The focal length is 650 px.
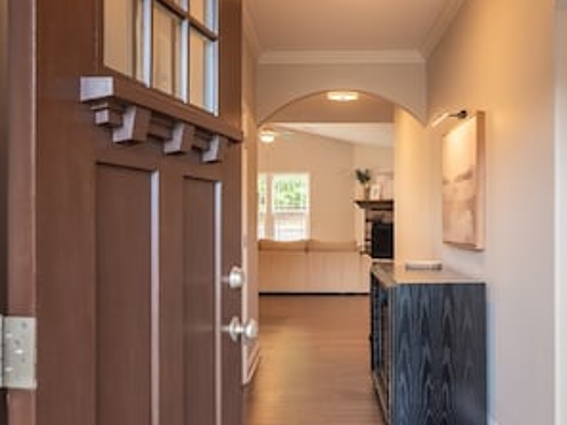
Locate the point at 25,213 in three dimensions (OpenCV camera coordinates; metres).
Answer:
(-0.35, 0.00, 0.91)

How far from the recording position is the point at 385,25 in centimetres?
480

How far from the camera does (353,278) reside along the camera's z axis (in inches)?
424

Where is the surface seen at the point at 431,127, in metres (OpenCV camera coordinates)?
(1.22, -0.70, 5.24)

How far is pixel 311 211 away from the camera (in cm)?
1414

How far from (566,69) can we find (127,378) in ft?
6.96

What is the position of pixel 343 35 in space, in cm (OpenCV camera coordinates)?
(48, -139, 507)

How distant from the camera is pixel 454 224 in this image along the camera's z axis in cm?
419

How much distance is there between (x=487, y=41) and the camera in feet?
11.6

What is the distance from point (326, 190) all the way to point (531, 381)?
37.2ft

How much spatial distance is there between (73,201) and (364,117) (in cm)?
759

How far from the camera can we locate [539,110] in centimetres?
271

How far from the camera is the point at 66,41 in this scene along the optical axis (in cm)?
99

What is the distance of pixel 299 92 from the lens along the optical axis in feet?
18.4

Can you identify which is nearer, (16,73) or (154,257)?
(16,73)

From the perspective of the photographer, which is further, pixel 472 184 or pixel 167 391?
pixel 472 184

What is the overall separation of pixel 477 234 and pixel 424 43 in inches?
85.6

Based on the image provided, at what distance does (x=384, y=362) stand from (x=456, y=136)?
1520 millimetres

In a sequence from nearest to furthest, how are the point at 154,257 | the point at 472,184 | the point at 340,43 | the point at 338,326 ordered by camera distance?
the point at 154,257 → the point at 472,184 → the point at 340,43 → the point at 338,326

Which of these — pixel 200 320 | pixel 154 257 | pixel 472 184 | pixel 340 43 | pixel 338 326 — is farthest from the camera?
pixel 338 326

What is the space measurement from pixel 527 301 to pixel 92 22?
240cm

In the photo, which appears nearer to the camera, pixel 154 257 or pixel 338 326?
pixel 154 257

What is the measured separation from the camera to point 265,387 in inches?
182
